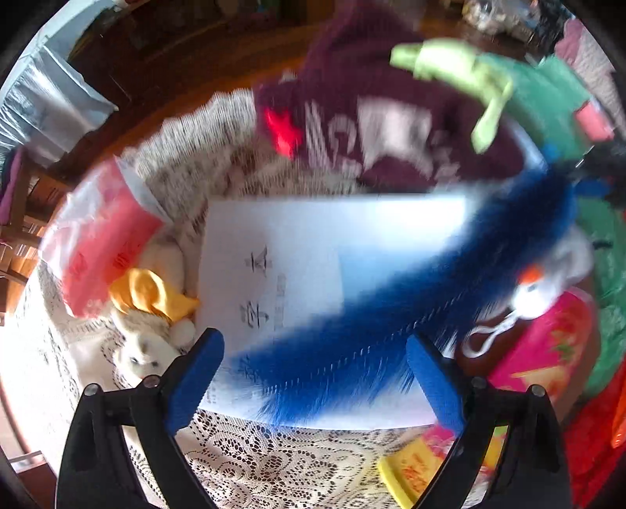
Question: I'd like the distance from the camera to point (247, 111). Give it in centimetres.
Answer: 19.7 cm

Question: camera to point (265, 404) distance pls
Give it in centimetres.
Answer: 15.1 cm

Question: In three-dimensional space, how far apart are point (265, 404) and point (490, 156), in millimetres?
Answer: 234 mm

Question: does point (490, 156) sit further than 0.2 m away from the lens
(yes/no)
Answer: no

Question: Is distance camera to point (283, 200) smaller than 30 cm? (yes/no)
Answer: yes

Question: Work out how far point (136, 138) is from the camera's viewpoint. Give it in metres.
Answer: 0.767 m

